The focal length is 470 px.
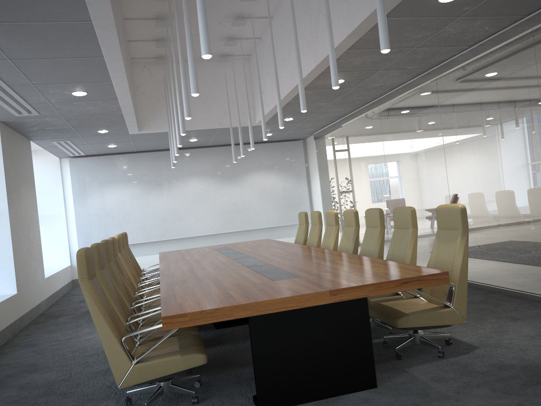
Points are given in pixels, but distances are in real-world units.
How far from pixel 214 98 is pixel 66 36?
591 centimetres

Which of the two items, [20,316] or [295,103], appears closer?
[20,316]

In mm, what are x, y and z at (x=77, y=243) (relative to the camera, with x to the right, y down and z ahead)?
(-5160, 1083, 12555)

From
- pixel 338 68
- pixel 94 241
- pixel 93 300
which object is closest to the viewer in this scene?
pixel 93 300

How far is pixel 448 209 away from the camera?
475 cm

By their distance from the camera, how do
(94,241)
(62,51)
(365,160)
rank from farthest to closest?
1. (94,241)
2. (365,160)
3. (62,51)

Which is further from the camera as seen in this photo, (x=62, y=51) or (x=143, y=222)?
(x=143, y=222)

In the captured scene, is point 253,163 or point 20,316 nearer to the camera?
point 20,316

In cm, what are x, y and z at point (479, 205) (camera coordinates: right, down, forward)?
(306, 3, 686)

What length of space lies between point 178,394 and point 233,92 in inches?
303

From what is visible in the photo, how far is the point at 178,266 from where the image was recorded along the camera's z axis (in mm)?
6518

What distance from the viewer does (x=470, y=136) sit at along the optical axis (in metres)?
6.89

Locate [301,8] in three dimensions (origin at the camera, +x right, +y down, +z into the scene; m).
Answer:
(0.46, -2.91, 7.00)

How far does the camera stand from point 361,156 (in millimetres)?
10519

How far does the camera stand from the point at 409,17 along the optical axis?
522cm

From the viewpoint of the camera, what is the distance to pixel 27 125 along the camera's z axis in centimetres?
841

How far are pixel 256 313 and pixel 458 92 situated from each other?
5.27 m

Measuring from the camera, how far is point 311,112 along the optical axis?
10.2 meters

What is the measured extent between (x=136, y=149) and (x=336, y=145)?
5320 millimetres

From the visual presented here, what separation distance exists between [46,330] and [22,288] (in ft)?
3.69

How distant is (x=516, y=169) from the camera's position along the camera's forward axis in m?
6.08

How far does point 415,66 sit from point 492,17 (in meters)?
1.85

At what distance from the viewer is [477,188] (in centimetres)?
687
